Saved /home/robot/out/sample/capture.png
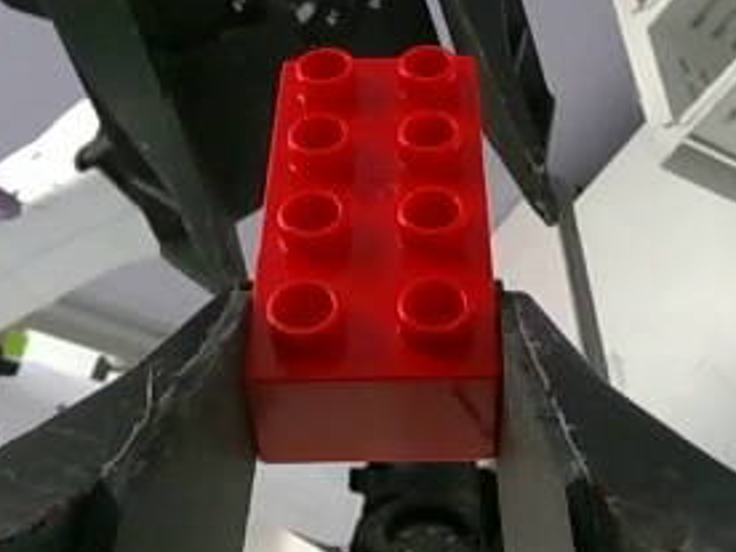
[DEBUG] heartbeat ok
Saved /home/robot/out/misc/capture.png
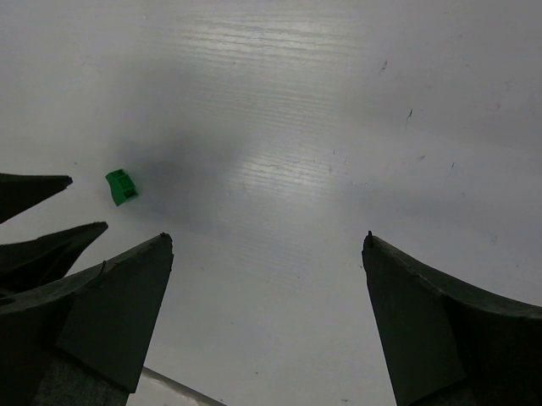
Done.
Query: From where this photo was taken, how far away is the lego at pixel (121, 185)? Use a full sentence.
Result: The estimated depth of the lego at pixel (121, 185) from the camera is 13.0 inches.
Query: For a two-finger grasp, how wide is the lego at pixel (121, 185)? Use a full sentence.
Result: The lego at pixel (121, 185) is approximately 0.9 inches in width.
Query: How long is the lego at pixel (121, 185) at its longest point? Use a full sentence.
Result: The longest side of the lego at pixel (121, 185) is approximately 1.3 inches.
